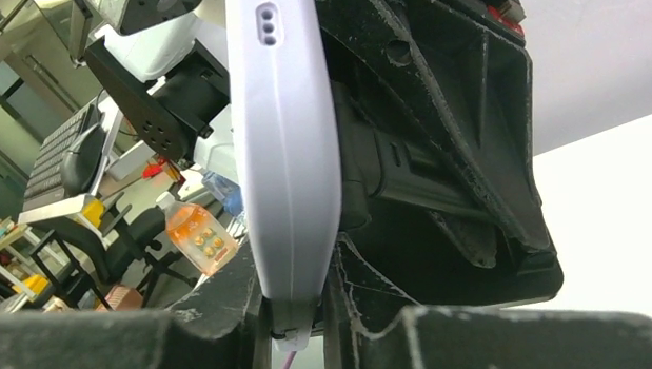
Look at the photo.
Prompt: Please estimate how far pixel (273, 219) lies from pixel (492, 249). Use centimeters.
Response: 11.7

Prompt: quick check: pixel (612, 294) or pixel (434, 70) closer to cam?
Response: pixel (434, 70)

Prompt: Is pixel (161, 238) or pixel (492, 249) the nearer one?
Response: pixel (492, 249)

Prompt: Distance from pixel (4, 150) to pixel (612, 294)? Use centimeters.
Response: 556.9

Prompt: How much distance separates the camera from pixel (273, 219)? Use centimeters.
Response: 7.4

